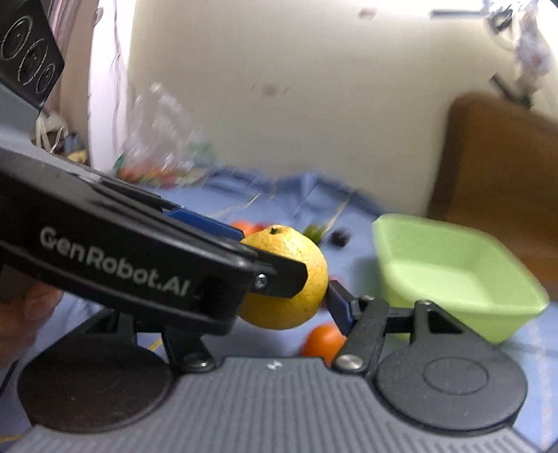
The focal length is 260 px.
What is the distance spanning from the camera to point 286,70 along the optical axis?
451mm

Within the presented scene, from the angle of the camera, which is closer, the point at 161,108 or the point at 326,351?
the point at 326,351

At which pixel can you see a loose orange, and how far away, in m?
(322,343), 0.153 m

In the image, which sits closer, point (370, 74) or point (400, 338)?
point (400, 338)

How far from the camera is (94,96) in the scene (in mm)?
603

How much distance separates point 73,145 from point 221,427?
896 millimetres

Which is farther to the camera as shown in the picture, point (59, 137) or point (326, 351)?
point (59, 137)

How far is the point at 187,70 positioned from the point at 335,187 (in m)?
0.483

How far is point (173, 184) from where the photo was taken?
1.676 ft

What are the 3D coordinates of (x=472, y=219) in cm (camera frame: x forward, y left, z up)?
(34.6, -33.8, 0.8)

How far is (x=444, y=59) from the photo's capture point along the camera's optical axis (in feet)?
0.982

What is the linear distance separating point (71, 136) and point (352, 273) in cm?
87.2

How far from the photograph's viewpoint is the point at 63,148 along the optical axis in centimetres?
59.9

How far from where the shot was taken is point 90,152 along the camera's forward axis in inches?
26.07

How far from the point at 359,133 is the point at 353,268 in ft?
0.880

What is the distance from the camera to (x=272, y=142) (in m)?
0.523

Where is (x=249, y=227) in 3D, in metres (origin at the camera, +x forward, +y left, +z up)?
(0.279, 0.026, -0.004)

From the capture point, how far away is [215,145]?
0.599 m
